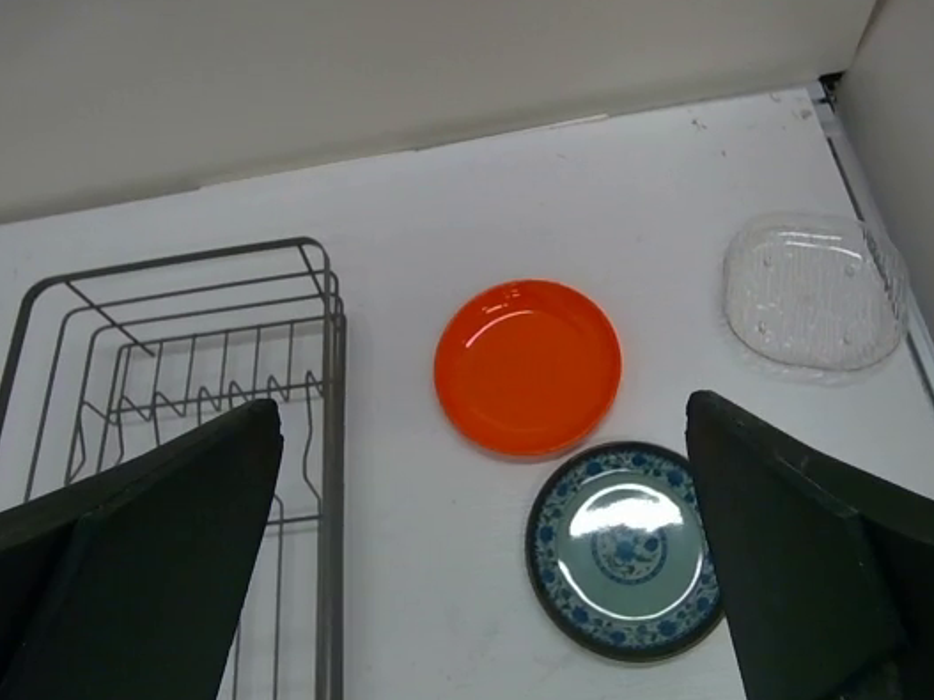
Q1. If I add a logo on one half, which half makes it overlap the blue-and-teal patterned plate located at column 619, row 560, right or left?
A1. right

Q2. Does the blue-and-teal patterned plate located at column 619, row 560 come before or after the image centre in a right-to-left scan?
A2. before

